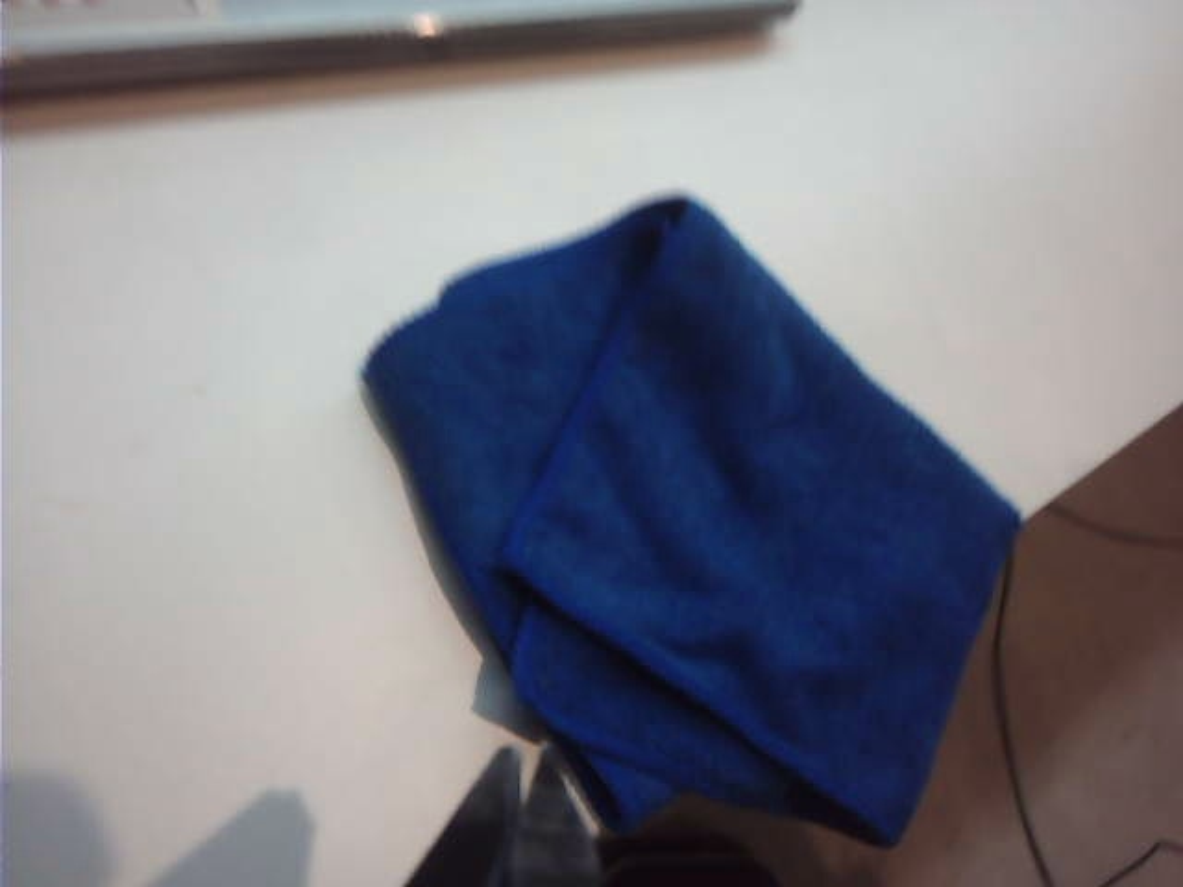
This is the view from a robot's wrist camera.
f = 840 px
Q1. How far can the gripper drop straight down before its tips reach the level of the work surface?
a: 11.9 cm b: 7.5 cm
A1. a

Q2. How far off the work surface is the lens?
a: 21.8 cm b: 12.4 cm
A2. a

